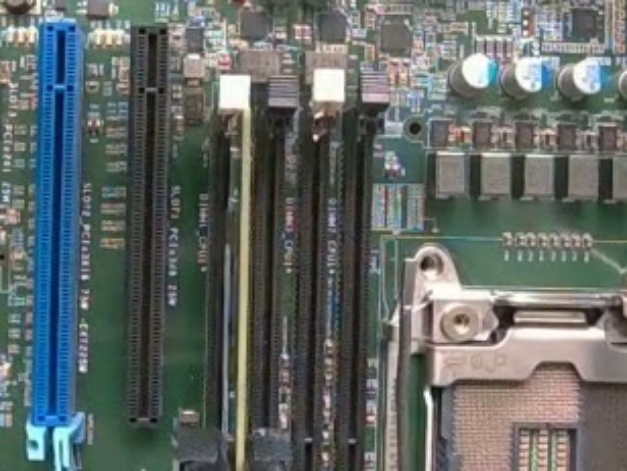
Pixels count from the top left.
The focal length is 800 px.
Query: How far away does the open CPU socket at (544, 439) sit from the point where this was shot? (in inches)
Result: 8.0 inches
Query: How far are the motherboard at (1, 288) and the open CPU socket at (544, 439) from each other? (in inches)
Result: 5.3 inches
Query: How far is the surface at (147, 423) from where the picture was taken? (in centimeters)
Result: 18.0 centimeters
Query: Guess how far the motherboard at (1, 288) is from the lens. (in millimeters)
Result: 180 millimeters
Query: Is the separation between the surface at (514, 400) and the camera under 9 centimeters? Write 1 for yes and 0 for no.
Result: 0
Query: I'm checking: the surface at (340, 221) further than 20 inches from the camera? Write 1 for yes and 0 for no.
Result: 0
